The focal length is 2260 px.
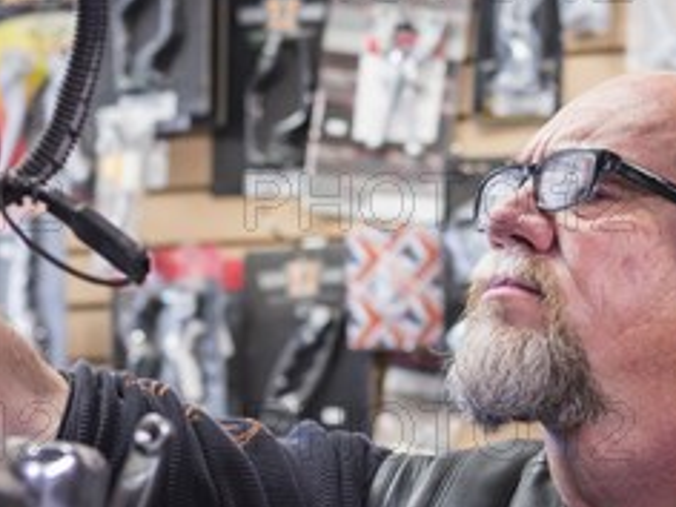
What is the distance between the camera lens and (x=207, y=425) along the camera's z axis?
211 cm

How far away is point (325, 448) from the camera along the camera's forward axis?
7.26 ft

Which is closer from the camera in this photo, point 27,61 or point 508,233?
point 508,233

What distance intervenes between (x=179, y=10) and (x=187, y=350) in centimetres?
65

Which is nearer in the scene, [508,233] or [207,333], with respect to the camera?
[508,233]

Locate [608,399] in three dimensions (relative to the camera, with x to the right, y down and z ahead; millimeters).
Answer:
(260, 141, 2166)

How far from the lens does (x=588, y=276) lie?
2243 mm

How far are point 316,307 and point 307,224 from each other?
0.21m

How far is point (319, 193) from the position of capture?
13.8 feet

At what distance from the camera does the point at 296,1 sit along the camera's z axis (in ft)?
14.0

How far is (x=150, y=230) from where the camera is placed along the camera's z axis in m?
4.36

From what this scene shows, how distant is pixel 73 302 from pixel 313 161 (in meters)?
0.56

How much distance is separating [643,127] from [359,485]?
0.46 m

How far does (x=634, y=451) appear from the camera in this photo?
6.92ft

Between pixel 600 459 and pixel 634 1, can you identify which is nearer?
pixel 600 459

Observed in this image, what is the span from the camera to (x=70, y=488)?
1065mm

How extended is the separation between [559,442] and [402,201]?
79.3 inches

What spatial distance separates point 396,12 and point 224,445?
2.21 meters

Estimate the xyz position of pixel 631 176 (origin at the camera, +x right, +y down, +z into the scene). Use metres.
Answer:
(0.29, -0.08, 2.25)

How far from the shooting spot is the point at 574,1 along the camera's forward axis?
13.4 ft

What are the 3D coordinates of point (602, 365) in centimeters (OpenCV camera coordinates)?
(26, 11, 220)
